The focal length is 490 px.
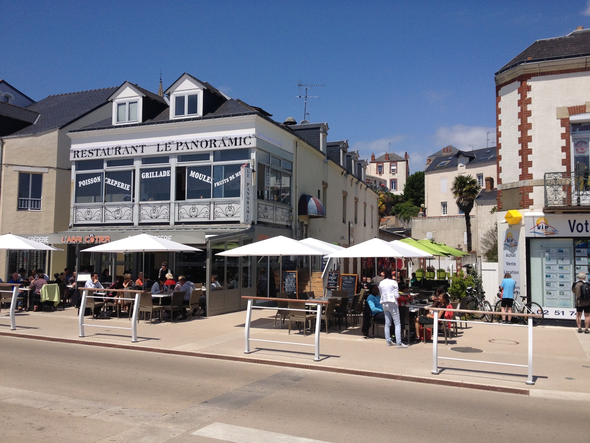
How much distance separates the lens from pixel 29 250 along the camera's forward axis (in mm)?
22969

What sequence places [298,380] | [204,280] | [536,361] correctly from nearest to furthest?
[298,380] < [536,361] < [204,280]

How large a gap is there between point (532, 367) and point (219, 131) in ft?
50.7

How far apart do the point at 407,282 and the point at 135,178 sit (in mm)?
13147

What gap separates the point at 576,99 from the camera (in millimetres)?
15695

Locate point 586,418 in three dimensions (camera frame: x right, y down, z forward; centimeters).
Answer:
(375, 253, 632)

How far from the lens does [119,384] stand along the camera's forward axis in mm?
7566

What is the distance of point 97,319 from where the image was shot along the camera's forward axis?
15.6 m

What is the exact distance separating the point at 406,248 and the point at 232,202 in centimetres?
788

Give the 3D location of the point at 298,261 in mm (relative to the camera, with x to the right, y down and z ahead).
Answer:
(180, 1839, 22859)

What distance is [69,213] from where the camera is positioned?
2442cm

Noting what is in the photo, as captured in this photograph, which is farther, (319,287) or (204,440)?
(319,287)

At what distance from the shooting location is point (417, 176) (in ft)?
249

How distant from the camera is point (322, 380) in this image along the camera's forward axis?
829 centimetres

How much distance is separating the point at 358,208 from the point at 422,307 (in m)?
24.0

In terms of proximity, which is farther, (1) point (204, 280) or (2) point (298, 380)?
(1) point (204, 280)

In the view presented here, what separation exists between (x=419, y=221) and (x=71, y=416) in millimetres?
44193

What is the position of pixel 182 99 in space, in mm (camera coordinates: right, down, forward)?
(-4893, -5327, 21469)

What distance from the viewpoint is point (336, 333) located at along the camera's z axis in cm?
1330

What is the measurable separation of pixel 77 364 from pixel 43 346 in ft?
8.06

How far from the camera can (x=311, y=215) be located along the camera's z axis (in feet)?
77.0

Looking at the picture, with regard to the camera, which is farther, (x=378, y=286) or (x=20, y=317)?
(x=20, y=317)

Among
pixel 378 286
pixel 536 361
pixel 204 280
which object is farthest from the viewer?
pixel 204 280
